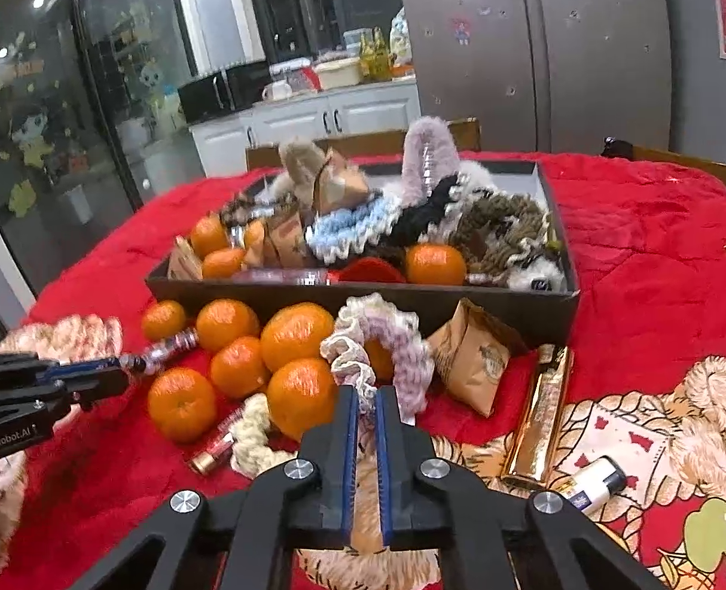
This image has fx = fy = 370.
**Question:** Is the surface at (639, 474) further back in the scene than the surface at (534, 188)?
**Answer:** Nope.

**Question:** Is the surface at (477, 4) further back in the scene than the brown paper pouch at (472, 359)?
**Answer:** Yep.

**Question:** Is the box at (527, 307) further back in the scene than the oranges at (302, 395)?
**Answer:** Yep.

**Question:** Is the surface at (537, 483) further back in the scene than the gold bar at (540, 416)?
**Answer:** Nope.

